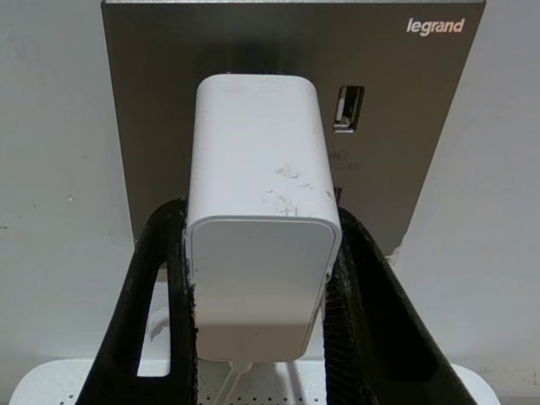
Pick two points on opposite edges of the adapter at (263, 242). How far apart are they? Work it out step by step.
Real span: about 7.0 cm
Endpoints: (241, 75), (279, 362)
Span in the image = sqrt((279 - 241)^2 + (362 - 75)^2) = 290 px
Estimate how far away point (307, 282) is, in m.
0.111
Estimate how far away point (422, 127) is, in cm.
13.8
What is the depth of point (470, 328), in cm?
20.9
